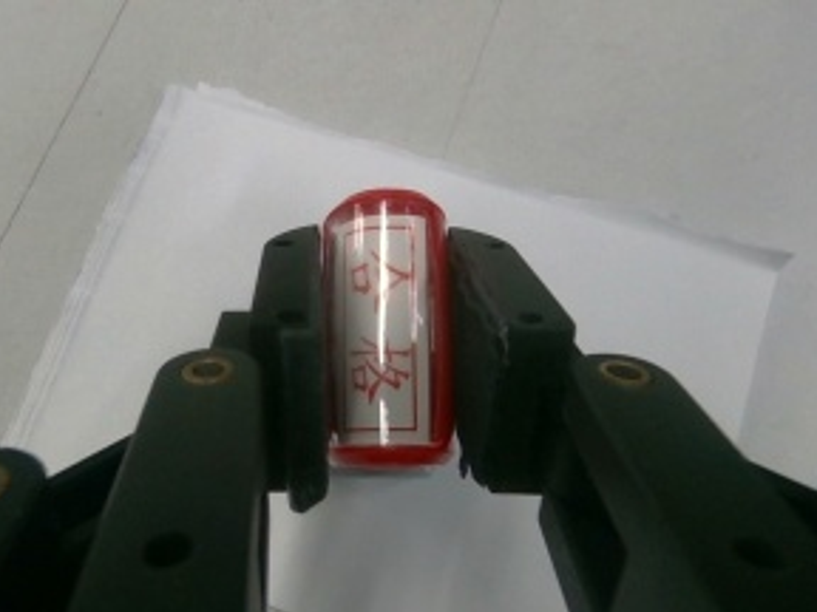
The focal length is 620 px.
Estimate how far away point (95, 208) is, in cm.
14.7
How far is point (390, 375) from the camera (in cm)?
10.0
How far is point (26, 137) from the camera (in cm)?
15.0
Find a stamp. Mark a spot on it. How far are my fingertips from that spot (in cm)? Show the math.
Where the fingertips would meet: pixel (367, 313), depth ≈ 10.8 cm
Stamp: pixel (387, 338), depth ≈ 10.1 cm
Forward = object depth − fingertip depth = 10.1 − 10.8 = -0.7 cm
Right of the fingertips ≈ 0.3 cm
Down from the fingertips ≈ 0.4 cm
Straight-line distance = √(forward² + right² + down²) = √((-0.7)² + 0.3² + 0.4²) = 0.9 cm
